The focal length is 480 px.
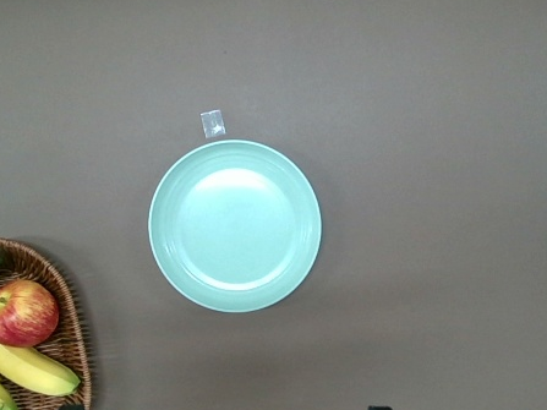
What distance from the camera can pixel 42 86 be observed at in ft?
1.835

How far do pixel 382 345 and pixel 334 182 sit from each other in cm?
20.5

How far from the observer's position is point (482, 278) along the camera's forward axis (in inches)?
22.41

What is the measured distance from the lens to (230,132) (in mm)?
563

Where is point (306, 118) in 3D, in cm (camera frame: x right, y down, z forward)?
(3.8, -10.1, 56.4)

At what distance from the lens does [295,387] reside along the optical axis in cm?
56.7

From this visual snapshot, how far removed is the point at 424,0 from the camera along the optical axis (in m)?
0.564

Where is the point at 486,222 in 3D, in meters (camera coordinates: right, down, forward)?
(0.252, 0.021, 0.568)

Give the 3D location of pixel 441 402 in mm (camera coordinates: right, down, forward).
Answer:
(205, 241, 570)

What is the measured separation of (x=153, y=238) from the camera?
0.541 metres

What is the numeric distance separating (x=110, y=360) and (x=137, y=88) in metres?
0.330

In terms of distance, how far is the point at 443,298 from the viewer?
569mm

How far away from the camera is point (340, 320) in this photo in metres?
0.567

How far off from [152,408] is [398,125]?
0.453m

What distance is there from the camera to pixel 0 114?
55.9 cm

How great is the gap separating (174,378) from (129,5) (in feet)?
1.468

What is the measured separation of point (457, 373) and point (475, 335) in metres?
0.051

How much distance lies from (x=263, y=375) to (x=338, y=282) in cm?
14.6
